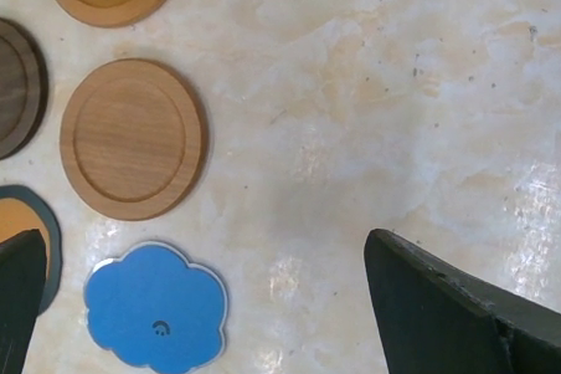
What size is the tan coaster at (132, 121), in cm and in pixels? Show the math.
Physical size ≈ 8.8 cm
Opposite edges: (134, 60), (134, 219)
Size in pixels = 219 - 60 = 159 px
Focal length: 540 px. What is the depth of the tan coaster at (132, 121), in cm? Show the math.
Distance = focal length · physical size / size in pixels = 540 · 8.8 / 159 = 29.9 cm
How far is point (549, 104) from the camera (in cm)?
23.8
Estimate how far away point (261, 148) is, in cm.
28.1
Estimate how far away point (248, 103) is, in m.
0.28
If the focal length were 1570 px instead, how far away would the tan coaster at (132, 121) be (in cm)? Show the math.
Distance = focal length · physical size / size in pixels = 1570 · 8.8 / 159 = 86.9 cm
